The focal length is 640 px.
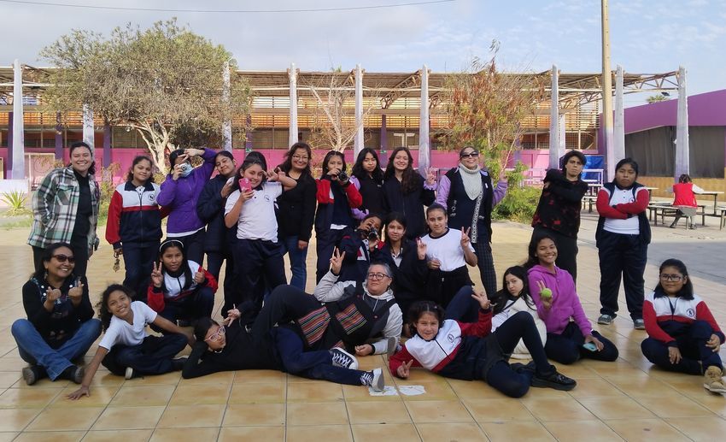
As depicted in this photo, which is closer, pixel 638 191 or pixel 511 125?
pixel 638 191

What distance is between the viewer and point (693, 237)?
12445 mm

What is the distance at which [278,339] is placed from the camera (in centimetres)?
445

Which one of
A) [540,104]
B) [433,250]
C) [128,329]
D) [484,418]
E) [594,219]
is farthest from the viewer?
[540,104]

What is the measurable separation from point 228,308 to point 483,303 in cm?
224

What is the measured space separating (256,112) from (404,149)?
22958 millimetres

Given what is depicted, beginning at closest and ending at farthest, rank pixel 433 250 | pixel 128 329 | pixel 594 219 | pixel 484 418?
pixel 484 418
pixel 128 329
pixel 433 250
pixel 594 219

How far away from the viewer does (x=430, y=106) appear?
28016 millimetres

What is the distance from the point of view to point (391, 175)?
593 cm

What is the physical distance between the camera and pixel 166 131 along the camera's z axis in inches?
743

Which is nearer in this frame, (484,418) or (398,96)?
(484,418)

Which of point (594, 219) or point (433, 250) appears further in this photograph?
point (594, 219)

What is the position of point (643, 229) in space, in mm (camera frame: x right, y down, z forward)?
(2485, 76, 5680)

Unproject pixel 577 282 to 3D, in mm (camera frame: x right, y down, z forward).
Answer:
(2645, 757, 7895)

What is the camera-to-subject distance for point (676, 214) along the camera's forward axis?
45.8ft

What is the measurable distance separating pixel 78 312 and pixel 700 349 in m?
4.23

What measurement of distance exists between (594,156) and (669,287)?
24.9m

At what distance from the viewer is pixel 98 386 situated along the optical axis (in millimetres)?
4129

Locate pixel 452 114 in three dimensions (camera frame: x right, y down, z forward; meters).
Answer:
(2.44, -2.89, 17.50)

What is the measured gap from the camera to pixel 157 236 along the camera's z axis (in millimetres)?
5449

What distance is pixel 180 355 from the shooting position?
193 inches

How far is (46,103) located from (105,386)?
19875 mm

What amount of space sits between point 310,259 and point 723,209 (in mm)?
9654
